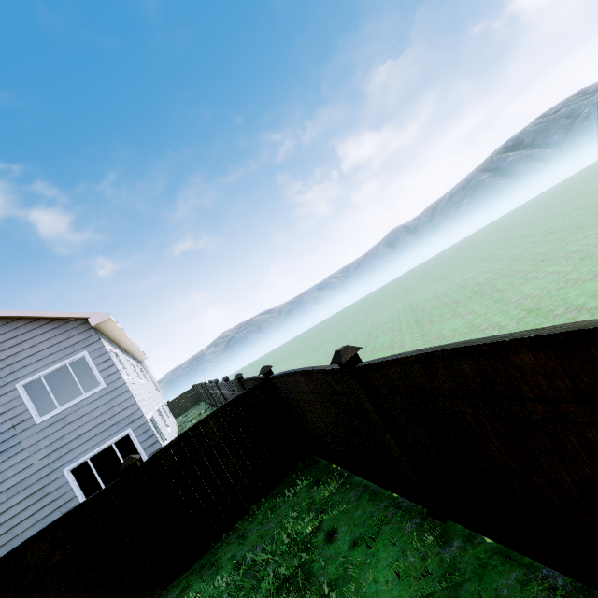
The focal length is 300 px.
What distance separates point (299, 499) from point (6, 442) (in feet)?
30.4

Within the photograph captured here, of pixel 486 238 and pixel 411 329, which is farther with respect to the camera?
pixel 486 238

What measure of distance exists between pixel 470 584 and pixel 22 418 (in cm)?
1183

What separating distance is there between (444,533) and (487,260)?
18.2 metres

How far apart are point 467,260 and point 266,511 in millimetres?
22413

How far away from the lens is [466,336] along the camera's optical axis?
806 cm

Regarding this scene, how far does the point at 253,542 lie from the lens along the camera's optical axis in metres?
5.02

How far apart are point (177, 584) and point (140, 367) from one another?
18580 mm

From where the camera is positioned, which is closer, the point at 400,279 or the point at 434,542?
the point at 434,542

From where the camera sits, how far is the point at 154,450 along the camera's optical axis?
10.1 meters

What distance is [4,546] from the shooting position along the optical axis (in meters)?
8.23

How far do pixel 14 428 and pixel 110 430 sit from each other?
253cm

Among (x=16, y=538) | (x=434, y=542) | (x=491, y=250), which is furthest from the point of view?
(x=491, y=250)

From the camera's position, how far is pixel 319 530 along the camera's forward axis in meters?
4.41

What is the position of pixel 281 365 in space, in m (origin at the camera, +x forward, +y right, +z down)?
(25.61, -1.48, 5.72)

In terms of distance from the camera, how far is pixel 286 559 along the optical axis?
13.9 feet

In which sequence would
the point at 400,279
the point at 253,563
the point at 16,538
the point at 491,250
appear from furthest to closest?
the point at 400,279 → the point at 491,250 → the point at 16,538 → the point at 253,563

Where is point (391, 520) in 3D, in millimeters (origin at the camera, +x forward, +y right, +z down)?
(3824, 1189, 2838)

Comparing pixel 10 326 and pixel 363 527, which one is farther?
pixel 10 326

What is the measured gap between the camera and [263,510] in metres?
5.75

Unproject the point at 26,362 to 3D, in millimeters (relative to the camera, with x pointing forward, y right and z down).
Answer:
(9453, -8611, 1994)

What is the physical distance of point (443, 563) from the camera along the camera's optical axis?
2982mm

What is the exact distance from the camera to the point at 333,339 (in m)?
23.2
